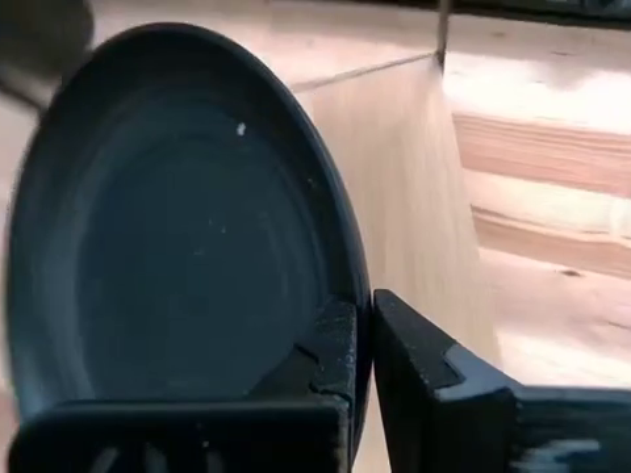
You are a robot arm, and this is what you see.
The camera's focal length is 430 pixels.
Prompt: Is the camera more than 20 cm away from the point at (519, 233)? (Y/N)
Response: Y

Prompt: Depth reading at the point at (8, 196), in centimetres?
Response: 33.4 cm

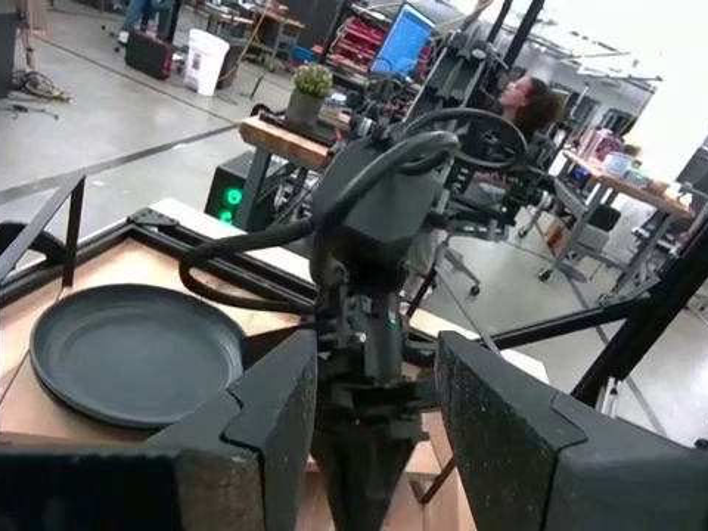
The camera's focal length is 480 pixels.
Prompt: Is the camera more than 800 cm away from the point at (90, 114)? (Y/N)
Response: N

Prompt: Depth reading at the point at (47, 89), in centimetres?
Response: 353.9 cm

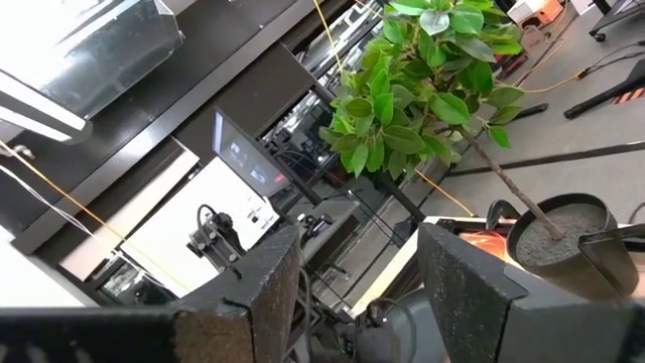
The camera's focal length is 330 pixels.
Prompt: Is the camera more than 500 cm away from the point at (24, 55)? (Y/N)
Response: N

Prompt: Depth reading at the point at (227, 72), in centimetres?
Response: 342.4 cm

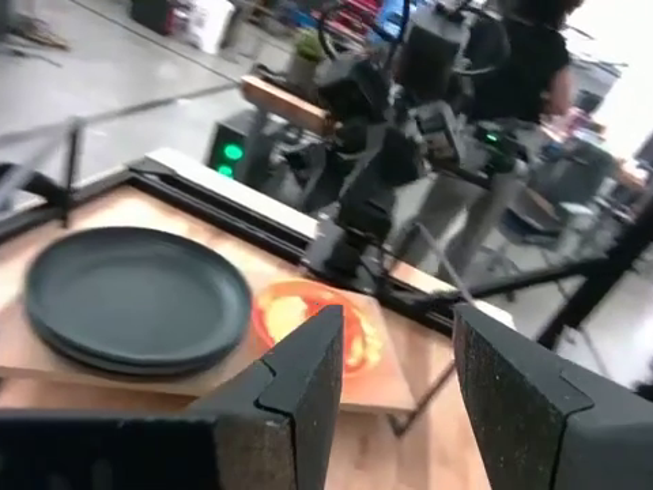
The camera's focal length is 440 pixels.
Prompt: Is the camera more than 78 cm away from the point at (286, 90)? (Y/N)
Response: Y

Prompt: Depth reading at the point at (480, 361), in centimetres?
Response: 8.4 cm

